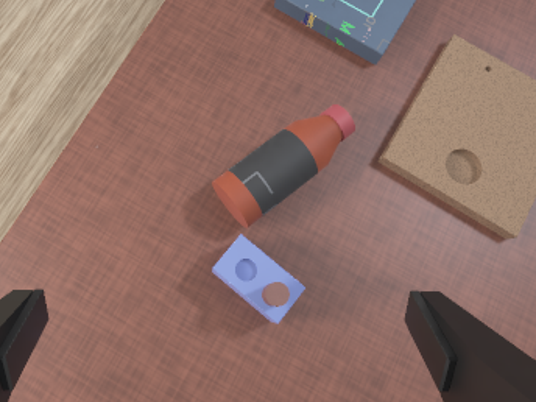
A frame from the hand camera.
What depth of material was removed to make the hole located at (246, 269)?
0.5 cm

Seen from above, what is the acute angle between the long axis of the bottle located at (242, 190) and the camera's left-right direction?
39°

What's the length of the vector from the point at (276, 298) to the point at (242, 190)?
8.6 cm

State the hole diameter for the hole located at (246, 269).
1.7 cm

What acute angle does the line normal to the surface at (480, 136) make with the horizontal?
90°

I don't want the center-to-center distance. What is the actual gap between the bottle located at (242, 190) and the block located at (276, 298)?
1.0 cm

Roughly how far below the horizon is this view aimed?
76°

